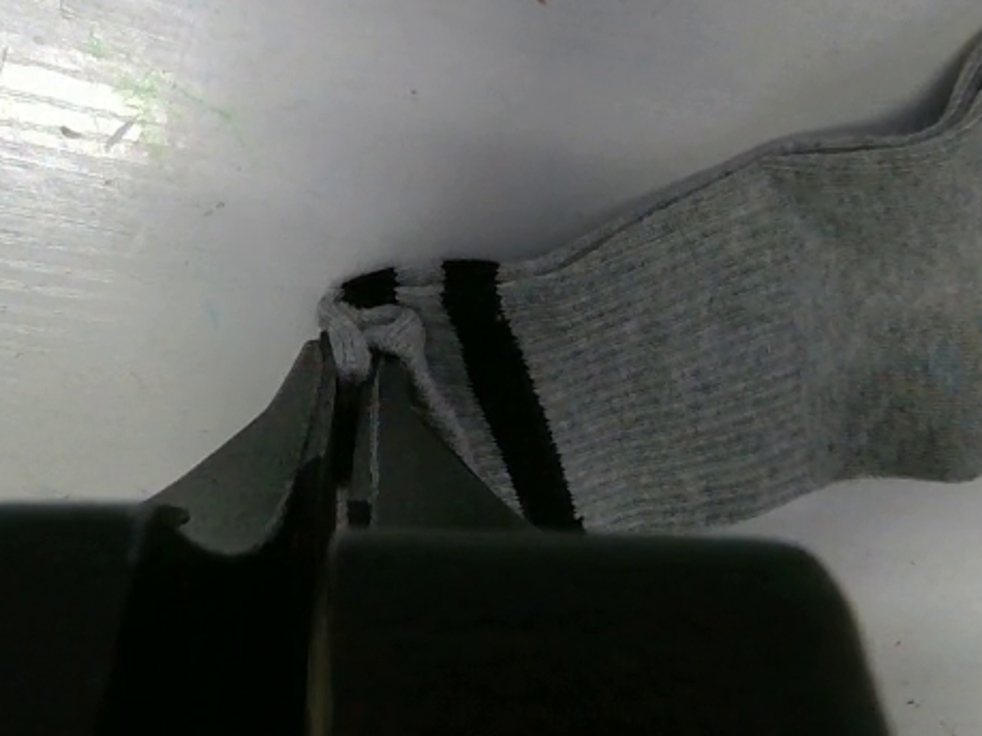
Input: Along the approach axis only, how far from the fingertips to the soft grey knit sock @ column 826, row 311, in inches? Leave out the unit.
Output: 0.5
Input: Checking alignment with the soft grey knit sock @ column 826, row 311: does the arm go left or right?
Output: right
